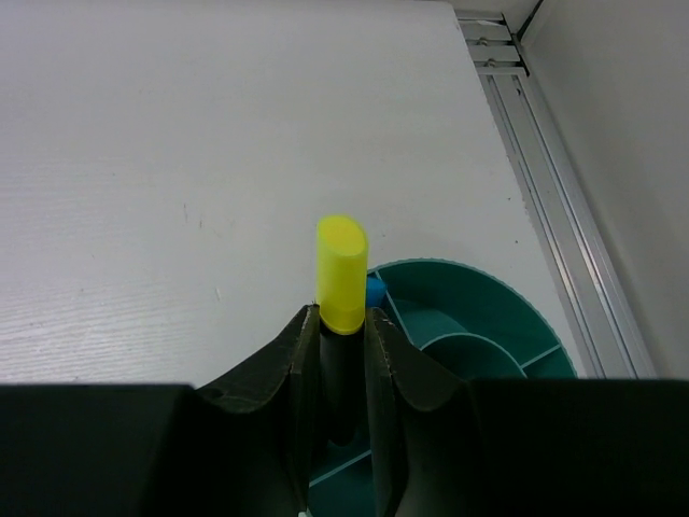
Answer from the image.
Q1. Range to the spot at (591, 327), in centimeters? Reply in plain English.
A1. 35.0 centimeters or so.

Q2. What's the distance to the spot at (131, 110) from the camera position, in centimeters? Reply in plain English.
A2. Somewhere near 32.2 centimeters.

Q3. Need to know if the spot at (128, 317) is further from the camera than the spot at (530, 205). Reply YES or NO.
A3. NO

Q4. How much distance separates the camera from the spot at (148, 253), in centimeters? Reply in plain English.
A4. About 28.6 centimeters.

